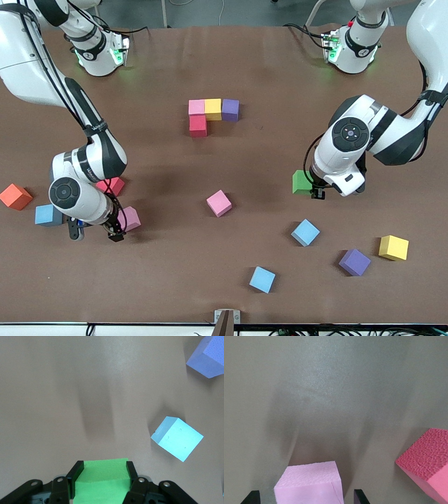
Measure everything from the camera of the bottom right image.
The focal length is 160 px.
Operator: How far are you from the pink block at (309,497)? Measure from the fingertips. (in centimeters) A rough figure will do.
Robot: Measured at the fingertips, my distance to the pink block at (309,497) is 2cm.
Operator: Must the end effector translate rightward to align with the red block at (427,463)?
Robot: yep
